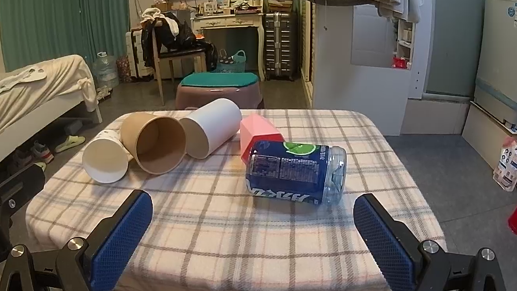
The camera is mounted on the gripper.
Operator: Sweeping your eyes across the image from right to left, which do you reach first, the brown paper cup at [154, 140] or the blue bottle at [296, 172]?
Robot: The blue bottle.
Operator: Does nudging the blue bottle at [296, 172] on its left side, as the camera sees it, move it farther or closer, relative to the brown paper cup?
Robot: Farther.
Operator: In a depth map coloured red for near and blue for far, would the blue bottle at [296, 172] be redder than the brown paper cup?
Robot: Yes.
